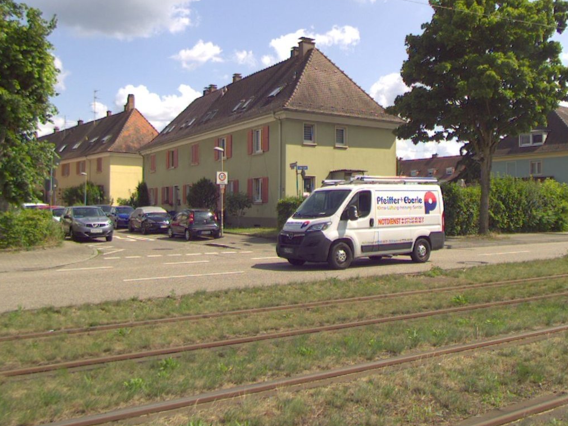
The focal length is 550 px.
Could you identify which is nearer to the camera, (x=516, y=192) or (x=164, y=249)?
(x=164, y=249)

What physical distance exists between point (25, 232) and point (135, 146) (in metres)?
40.0

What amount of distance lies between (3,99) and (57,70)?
3.48 metres

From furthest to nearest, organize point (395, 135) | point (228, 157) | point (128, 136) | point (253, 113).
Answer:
point (128, 136) > point (228, 157) > point (253, 113) > point (395, 135)

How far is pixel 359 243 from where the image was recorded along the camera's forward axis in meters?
14.4

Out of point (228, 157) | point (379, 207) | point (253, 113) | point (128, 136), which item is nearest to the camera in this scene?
point (379, 207)

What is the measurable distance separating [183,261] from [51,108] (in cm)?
969

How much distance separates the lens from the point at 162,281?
11.6 meters

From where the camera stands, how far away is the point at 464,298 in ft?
29.1

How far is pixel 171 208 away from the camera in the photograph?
138 ft

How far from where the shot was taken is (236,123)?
113ft

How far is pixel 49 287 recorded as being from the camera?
10.9 metres

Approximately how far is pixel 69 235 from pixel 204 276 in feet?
46.8

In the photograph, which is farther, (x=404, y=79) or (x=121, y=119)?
(x=121, y=119)

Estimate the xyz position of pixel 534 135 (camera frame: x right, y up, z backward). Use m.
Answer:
(23.63, 7.00, -52.04)

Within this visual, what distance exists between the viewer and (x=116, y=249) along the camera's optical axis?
20144 millimetres

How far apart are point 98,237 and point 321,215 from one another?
1532cm

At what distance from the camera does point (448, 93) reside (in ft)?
90.8

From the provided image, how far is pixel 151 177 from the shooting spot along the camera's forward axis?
48198 millimetres

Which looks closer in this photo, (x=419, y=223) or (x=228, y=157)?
(x=419, y=223)

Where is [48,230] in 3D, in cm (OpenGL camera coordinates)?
(-852, -61, -1995)

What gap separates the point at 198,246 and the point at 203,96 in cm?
2759

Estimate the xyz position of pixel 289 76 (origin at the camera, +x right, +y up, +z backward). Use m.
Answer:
(0.28, 7.98, -33.17)
